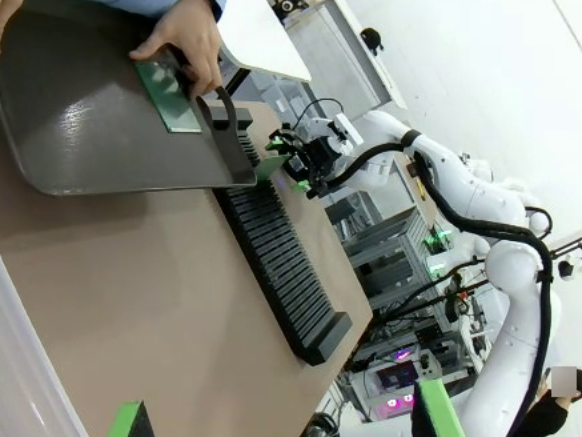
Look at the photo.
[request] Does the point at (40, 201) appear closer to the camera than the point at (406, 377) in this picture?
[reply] Yes.
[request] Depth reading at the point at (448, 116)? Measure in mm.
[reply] 4019 mm.
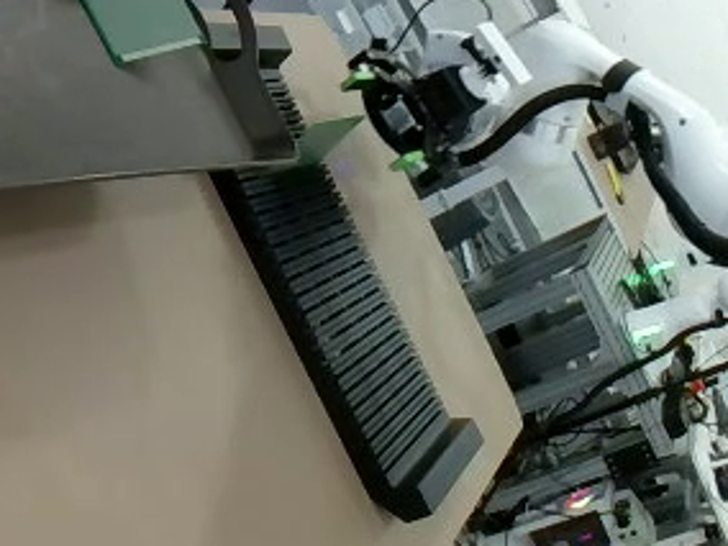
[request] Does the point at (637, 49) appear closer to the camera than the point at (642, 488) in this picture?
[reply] No.
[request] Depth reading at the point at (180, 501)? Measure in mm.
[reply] 599 mm.
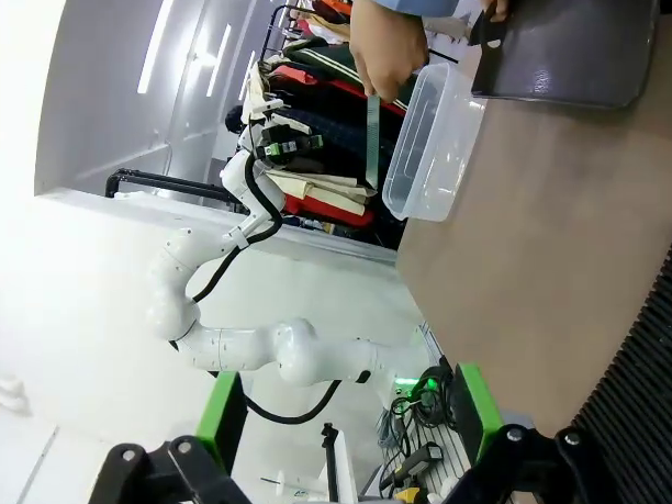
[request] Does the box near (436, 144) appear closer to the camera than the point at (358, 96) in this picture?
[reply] Yes.
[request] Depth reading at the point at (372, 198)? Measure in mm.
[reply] 2172 mm.
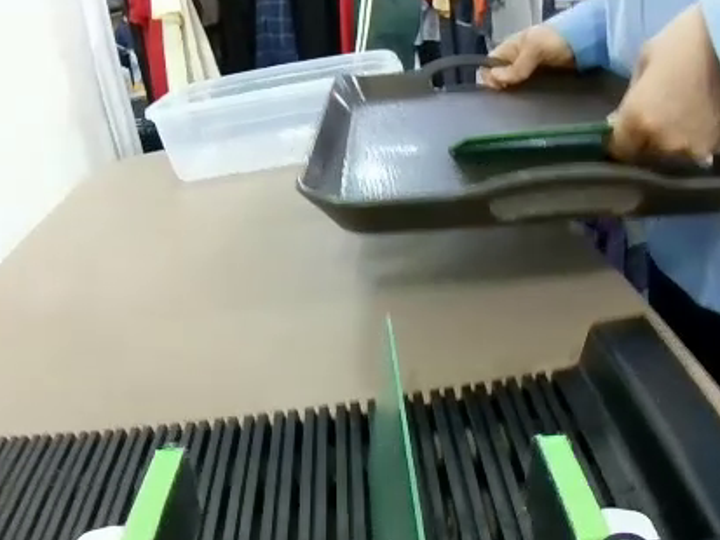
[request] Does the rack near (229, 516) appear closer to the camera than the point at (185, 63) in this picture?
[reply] Yes.
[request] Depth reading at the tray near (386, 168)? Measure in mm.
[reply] 500 mm.
